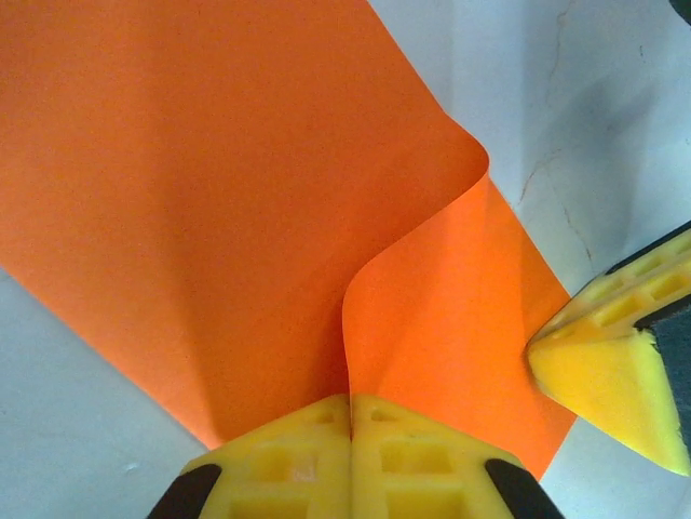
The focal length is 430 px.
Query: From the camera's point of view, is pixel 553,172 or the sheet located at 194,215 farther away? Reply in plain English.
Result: Pixel 553,172 is farther.
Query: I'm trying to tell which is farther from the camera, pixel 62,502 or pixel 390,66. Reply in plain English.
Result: Pixel 390,66 lies farther out.
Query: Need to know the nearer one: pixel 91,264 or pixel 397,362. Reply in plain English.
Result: The closer one is pixel 91,264.
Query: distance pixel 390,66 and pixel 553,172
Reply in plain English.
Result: About 6.4 centimetres apart.
